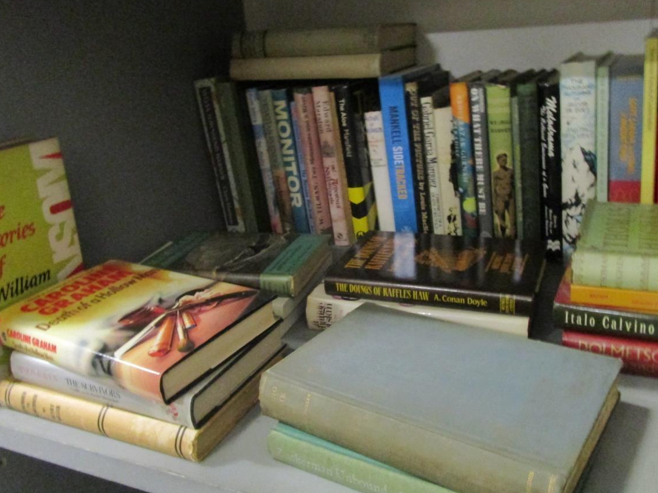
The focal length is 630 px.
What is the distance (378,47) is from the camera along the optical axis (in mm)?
869

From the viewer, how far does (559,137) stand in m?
0.77

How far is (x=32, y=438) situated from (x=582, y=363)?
552 millimetres

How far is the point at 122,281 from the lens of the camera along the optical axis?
751 mm

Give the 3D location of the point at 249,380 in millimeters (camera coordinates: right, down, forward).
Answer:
(-83, 139, 662)

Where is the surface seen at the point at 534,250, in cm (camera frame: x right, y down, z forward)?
(25, 1, 76)

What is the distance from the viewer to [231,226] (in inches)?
40.8

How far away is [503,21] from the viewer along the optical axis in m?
0.92

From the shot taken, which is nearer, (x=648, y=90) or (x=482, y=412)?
(x=482, y=412)

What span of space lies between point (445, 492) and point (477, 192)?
0.45m

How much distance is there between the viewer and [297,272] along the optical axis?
79 cm

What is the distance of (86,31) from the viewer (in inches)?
32.0

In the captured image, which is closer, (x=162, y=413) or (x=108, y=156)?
(x=162, y=413)

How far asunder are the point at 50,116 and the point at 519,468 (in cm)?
67

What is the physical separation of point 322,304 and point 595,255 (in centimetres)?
31

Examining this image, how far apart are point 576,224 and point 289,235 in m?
0.39

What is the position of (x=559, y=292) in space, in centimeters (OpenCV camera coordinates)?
(24, 5, 65)

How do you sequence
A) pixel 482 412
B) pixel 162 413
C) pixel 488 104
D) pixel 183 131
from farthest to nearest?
pixel 183 131
pixel 488 104
pixel 162 413
pixel 482 412

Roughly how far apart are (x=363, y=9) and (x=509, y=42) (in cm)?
25

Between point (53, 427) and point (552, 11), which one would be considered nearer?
point (53, 427)

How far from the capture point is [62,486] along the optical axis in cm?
87

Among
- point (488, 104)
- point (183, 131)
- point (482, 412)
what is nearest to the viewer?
point (482, 412)

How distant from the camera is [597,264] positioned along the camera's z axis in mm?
616
